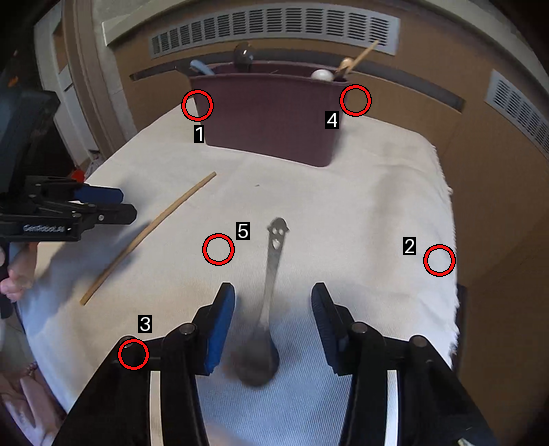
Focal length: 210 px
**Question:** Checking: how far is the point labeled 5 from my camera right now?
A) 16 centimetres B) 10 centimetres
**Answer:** A

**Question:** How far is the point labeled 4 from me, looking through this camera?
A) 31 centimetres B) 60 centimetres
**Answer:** A

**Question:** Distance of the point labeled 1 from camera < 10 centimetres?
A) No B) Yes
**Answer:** A

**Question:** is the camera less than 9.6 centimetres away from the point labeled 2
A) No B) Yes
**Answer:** A

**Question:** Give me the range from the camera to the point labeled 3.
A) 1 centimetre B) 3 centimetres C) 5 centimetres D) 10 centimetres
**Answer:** C

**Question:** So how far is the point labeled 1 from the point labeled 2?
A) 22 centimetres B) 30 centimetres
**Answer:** B

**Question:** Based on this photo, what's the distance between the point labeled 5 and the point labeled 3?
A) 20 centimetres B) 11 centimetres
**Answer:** B

